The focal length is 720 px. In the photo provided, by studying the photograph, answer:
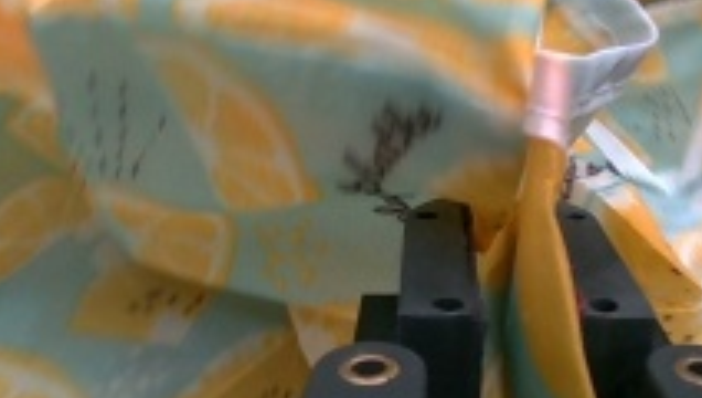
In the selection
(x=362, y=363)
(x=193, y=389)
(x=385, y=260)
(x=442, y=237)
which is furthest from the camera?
(x=193, y=389)

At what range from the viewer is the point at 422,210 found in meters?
0.105

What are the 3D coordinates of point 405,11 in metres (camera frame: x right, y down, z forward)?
(0.008, -0.027, 0.104)

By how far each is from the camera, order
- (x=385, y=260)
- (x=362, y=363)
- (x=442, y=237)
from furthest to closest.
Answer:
(x=385, y=260)
(x=442, y=237)
(x=362, y=363)

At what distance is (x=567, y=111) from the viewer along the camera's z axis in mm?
93

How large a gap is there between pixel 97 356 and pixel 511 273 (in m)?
0.123

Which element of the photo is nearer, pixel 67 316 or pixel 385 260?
pixel 385 260

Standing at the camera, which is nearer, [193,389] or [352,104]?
[352,104]

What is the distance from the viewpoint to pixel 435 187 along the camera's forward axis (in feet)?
0.358

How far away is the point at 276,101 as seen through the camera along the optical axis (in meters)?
0.118

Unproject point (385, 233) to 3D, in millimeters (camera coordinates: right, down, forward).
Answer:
(6, 6, 121)

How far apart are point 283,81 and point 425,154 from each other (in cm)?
2.6

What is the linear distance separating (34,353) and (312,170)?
9.9cm

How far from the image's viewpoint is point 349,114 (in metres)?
0.110

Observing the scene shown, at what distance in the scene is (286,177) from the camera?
0.422 feet

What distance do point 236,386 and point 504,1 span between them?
113mm

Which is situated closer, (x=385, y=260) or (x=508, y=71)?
(x=508, y=71)

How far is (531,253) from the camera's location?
84 millimetres

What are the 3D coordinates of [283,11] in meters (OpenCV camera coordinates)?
(-0.010, -0.029, 0.112)

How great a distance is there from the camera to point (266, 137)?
0.415 feet

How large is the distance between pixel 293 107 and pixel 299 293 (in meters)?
0.043

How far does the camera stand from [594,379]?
0.250 feet
